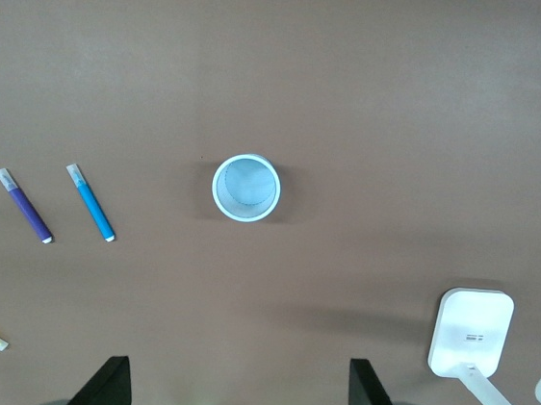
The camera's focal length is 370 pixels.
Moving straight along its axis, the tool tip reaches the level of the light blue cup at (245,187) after 0.43 m.
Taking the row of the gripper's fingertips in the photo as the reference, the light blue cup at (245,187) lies above it.
